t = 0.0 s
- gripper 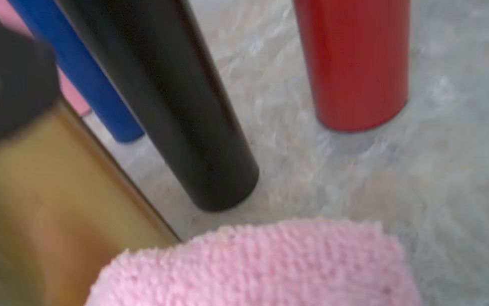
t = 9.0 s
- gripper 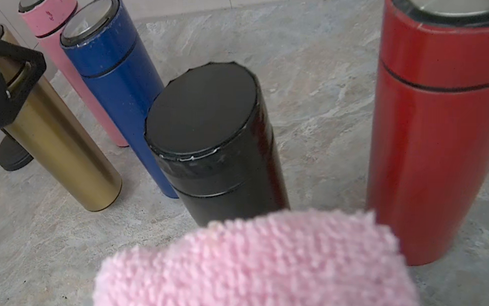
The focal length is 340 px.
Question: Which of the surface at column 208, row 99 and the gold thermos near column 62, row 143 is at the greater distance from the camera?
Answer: The gold thermos near column 62, row 143.

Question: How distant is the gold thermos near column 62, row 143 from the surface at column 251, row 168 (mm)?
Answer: About 258 millimeters.

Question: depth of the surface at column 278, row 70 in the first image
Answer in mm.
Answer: About 386 millimeters.

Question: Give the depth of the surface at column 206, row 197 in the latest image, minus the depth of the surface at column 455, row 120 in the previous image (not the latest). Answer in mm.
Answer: -96 millimeters.

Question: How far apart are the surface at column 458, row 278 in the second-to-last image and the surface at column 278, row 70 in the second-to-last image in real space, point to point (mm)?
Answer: About 238 millimeters.

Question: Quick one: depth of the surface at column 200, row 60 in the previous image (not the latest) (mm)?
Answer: About 216 millimeters.

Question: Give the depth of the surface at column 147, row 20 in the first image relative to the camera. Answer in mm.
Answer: About 183 millimeters.

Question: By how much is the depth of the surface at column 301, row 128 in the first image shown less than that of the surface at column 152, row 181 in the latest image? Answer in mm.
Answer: 141 millimeters.

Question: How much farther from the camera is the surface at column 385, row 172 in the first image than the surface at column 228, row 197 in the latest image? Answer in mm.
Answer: 84 millimeters.

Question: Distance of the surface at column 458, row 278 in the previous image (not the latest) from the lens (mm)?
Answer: About 214 millimeters.

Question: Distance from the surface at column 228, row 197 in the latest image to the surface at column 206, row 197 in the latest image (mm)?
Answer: About 12 millimeters.

